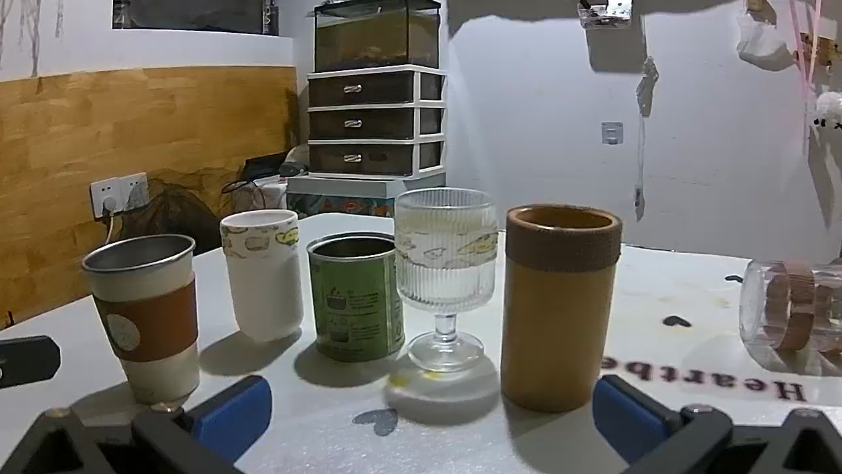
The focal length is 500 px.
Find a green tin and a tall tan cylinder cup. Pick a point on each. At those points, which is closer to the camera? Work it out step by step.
Green tin: pixel (352, 270), depth ≈ 35.3 cm
Tall tan cylinder cup: pixel (560, 248), depth ≈ 27.4 cm
Depths: 27.4 < 35.3
Closer to the camera: tall tan cylinder cup
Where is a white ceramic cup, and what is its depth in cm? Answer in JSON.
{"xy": [259, 242], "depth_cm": 36.7}
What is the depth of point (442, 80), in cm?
134.0
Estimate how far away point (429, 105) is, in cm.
126.5
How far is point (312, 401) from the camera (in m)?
0.32
